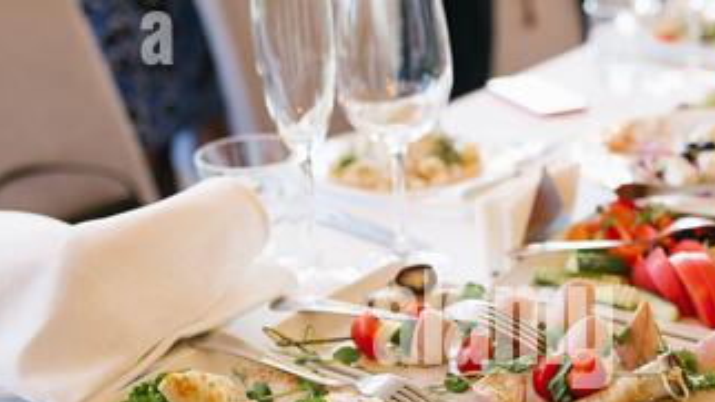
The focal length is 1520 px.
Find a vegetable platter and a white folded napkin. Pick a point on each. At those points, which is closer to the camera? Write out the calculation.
Vegetable platter: pixel (556, 385), depth: about 98.5 cm
White folded napkin: pixel (518, 209), depth: about 122.0 cm
Comparison: 98.5 < 122.0
Closer: vegetable platter
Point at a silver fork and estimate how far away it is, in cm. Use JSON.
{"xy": [343, 376], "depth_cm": 104.0}
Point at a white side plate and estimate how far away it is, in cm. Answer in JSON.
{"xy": [696, 205], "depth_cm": 123.7}
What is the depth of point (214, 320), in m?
1.094
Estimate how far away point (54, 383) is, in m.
0.995
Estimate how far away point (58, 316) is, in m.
1.011
